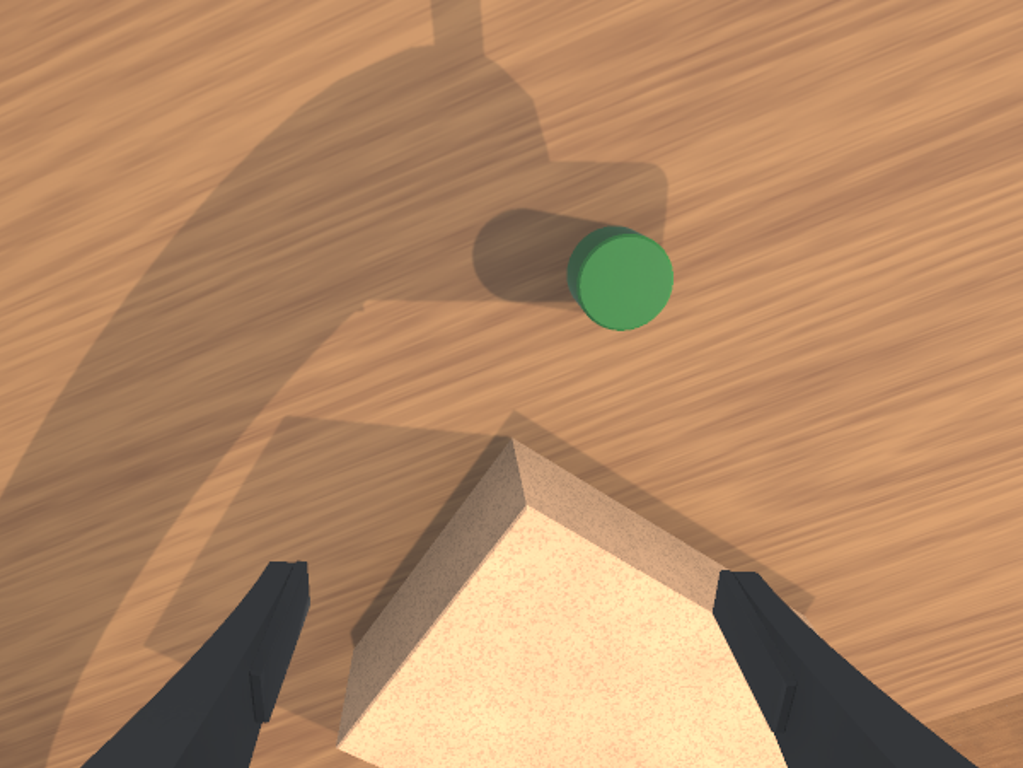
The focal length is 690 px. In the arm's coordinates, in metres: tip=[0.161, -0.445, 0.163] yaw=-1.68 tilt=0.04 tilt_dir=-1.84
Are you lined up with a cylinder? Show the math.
Cylinder: pixel (619, 277)
Where the gripper would land: (482, 377)
Gap right in the picture ≈ 0.042 m
Gap up in the picture ≈ 0.044 m
Picture right, in the arm's axes = (cos(yaw), sin(yaw)) = (cos(-1.68), sin(-1.68)) = (-0.109, -0.994)
Picture up, in the arm's axes = (-sin(yaw), cos(yaw)) = (0.994, -0.109)
Move = gap right × picture right + gap up × picture up = 0.042 × (-0.109, -0.994) + 0.044 × (0.994, -0.109) = (0.039, -0.047) m
Target = tip + move = (0.161, -0.445) + (0.039, -0.047) = (0.200, -0.492) m
Distance to move = √(0.039² + (-0.047)²) = 0.061 m
Lined up (within 0.02 m)? 0.061 ≥ 0.02, so no
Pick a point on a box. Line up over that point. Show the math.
Box: pixel (560, 664)
Where the gripper would land: (482, 377)
Gap right in the picture ≈ 0.028 m
Gap up in the picture ≈ -0.088 m
Picture right, in the arm's axes = (cos(yaw), sin(yaw)) = (cos(-1.68), sin(-1.68)) = (-0.109, -0.994)
Picture up, in the arm's axes = (-sin(yaw), cos(yaw)) = (0.994, -0.109)
Move = gap right × picture right + gap up × picture up = 0.028 × (-0.109, -0.994) + (-0.088) × (0.994, -0.109) = (-0.091, -0.018) m
Target = tip + move = (0.161, -0.445) + (-0.091, -0.018) = (0.070, -0.463) m
Distance to move = √((-0.091)² + (-0.018)²) = 0.093 m
Lined up already (within 0.02 m)? 0.093 ≥ 0.02, so no
